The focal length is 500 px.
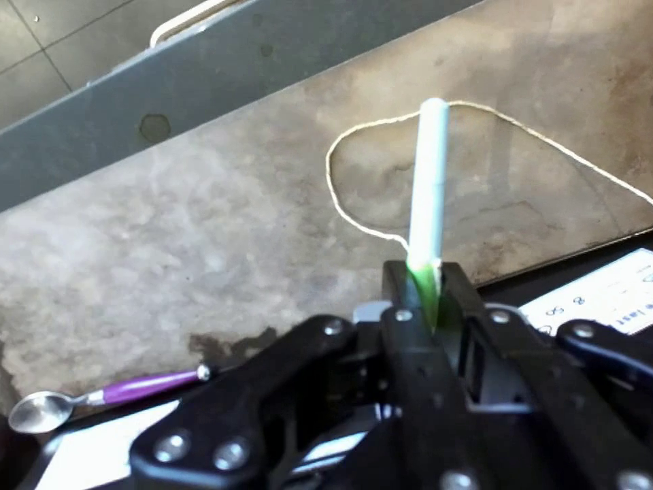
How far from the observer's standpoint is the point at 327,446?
25.9 cm

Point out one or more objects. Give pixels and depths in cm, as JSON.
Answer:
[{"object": "pale marker", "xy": [428, 190], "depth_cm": 16.0}, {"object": "counter", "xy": [241, 65], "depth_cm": 27.2}]

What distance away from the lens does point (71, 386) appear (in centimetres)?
37.6

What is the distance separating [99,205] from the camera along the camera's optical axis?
312 mm

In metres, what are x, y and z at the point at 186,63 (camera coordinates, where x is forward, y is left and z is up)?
(0.273, 0.076, 0.099)

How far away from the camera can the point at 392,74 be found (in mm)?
268

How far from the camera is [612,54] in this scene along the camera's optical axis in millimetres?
255

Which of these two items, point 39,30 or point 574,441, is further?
point 39,30

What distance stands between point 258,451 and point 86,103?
26.2 cm

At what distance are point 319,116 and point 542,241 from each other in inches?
6.19

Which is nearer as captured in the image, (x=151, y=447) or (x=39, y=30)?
(x=151, y=447)

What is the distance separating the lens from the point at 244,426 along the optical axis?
0.293 feet

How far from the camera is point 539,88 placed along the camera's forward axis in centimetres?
26.5

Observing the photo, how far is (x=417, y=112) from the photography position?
275 millimetres

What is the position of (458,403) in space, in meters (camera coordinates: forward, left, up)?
(0.089, -0.024, -0.028)

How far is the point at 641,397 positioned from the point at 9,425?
0.429m

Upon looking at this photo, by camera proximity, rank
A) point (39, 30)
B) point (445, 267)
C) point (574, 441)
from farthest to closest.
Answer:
point (39, 30), point (445, 267), point (574, 441)

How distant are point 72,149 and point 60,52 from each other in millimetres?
955
